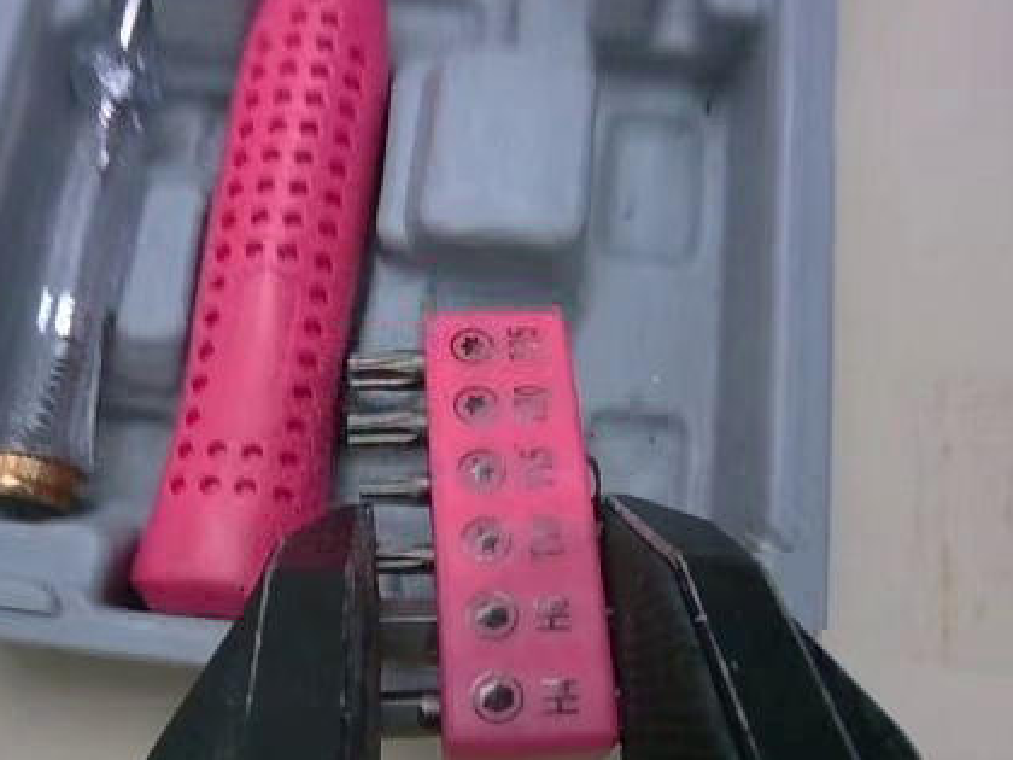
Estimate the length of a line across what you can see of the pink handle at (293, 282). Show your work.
Actual span ≈ 2.0 cm
Opposite edges: (203, 263), (354, 295)
Apparent span = √((354 − 203)² + (295 − 263)²) = 154 px
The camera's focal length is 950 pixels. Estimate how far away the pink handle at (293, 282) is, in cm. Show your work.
Distance = focal length × actual span ÷ apparent span = 950 × 2.0 ÷ 154 = 12.3 cm
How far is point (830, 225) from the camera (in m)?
0.122
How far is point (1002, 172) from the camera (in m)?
0.148
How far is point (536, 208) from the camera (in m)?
0.128
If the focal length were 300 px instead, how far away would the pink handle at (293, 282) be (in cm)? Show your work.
Distance = focal length × actual span ÷ apparent span = 300 × 2.0 ÷ 154 = 3.9 cm
